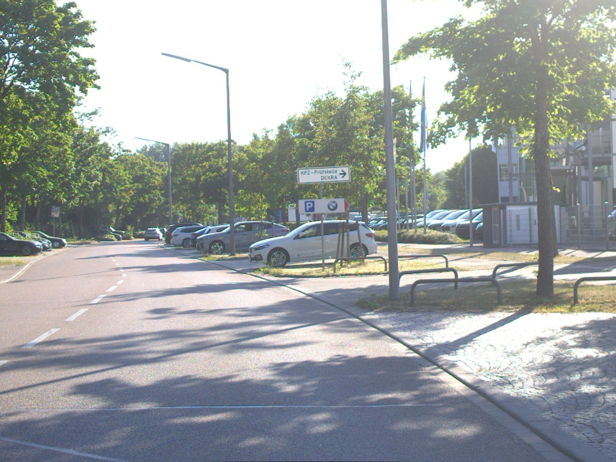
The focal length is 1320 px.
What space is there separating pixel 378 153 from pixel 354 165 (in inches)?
83.2

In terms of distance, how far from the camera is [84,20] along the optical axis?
57878 millimetres

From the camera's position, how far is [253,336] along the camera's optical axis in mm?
17454

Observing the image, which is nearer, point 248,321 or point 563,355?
point 563,355

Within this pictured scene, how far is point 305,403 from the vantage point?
433 inches

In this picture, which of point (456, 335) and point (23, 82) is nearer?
point (456, 335)

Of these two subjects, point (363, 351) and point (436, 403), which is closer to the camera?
point (436, 403)

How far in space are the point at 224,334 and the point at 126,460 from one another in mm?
9300

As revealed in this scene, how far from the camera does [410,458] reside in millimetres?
8421

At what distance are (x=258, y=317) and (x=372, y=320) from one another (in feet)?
6.33

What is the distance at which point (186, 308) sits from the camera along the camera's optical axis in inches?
904

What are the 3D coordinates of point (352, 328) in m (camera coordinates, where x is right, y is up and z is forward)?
(0.63, -1.37, 18.69)

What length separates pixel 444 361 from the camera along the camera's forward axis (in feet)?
46.3

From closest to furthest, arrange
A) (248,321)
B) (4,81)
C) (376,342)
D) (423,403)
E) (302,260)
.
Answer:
(423,403) < (376,342) < (248,321) < (302,260) < (4,81)

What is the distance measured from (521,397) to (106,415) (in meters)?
3.51

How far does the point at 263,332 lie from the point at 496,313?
3.94 metres

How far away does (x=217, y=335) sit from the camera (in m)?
17.4

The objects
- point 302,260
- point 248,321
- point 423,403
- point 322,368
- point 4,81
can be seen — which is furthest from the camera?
point 4,81

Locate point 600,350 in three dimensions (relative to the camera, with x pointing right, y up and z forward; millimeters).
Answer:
(3182, -1292, 14376)

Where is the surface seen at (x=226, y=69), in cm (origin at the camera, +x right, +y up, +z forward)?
(-353, 688, 5676)

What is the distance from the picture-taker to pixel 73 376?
13.0 meters

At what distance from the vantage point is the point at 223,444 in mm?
8963

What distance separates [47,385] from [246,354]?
11.0 ft
